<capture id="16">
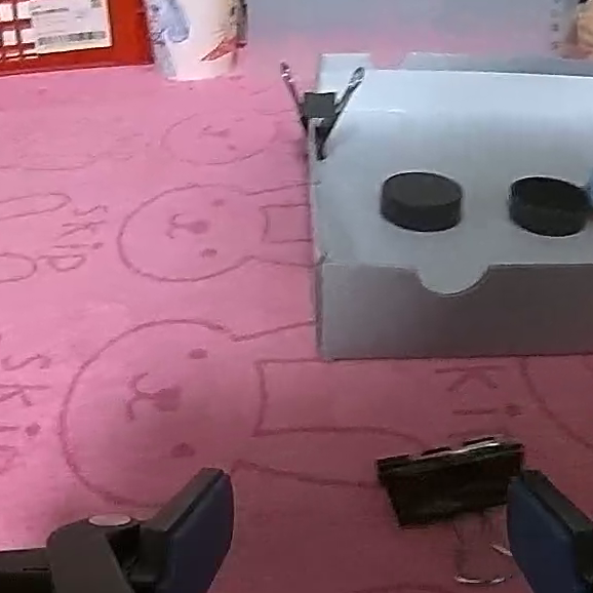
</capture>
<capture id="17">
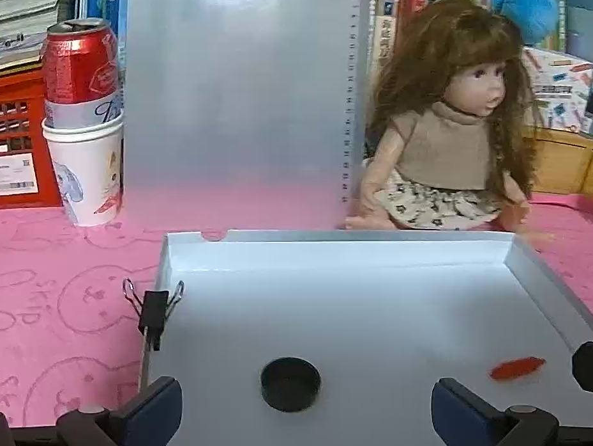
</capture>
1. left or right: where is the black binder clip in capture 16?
Right
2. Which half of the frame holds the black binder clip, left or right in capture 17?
Left
